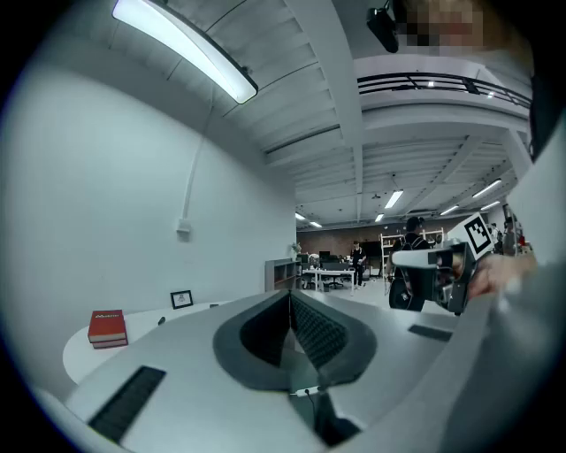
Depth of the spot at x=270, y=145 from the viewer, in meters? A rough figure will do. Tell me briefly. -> 1.7 metres.
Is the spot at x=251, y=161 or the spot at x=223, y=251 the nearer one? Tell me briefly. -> The nearer one is the spot at x=223, y=251.
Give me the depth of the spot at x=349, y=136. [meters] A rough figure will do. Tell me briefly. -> About 1.3 metres.
